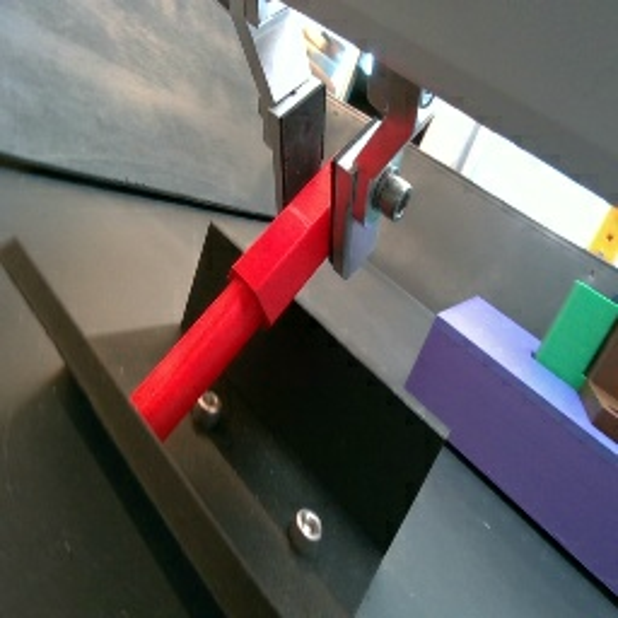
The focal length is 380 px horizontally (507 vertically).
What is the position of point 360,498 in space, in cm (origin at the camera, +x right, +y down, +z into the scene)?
(2.2, 5.3, 13.9)

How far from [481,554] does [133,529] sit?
156 mm

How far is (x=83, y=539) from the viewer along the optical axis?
0.099m

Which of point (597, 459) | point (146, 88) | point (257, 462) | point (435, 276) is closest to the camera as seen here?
point (257, 462)

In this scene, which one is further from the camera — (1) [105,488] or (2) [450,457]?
(2) [450,457]

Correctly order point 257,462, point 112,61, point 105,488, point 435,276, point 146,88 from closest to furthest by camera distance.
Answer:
point 105,488, point 257,462, point 112,61, point 146,88, point 435,276

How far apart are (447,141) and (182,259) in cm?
53.5

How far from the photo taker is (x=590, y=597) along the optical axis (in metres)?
0.196

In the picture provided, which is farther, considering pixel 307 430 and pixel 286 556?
pixel 307 430

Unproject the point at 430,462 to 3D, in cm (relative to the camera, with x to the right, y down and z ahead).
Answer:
(4.3, 3.9, 12.6)

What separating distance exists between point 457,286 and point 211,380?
1.527ft

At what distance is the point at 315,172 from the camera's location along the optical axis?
0.507 feet

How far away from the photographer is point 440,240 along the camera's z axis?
0.533m

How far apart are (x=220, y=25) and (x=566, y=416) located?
45.0 cm

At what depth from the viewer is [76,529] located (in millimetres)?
100

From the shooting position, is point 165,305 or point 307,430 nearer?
point 307,430

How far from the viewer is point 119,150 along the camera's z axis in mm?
293

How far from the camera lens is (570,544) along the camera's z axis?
0.690 feet

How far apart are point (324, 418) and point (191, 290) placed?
0.079 m

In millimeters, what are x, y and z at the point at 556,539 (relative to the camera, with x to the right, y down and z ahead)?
(146, 100, 214)

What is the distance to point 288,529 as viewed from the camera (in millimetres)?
123

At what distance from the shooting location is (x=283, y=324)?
0.153 meters

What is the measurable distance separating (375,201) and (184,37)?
351 mm
